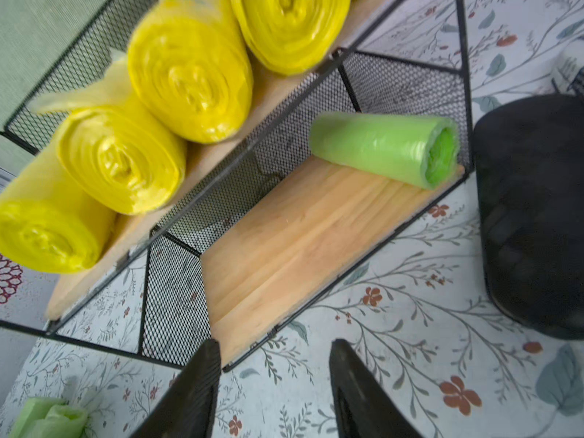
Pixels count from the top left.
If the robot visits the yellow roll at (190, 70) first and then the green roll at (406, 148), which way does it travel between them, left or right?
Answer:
Right.
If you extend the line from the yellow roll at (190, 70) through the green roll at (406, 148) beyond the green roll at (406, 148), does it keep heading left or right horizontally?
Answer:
Right.
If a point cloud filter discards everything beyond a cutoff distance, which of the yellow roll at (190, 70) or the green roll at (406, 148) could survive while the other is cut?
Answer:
The yellow roll.
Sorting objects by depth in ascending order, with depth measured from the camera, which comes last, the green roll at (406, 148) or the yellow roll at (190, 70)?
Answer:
The green roll.
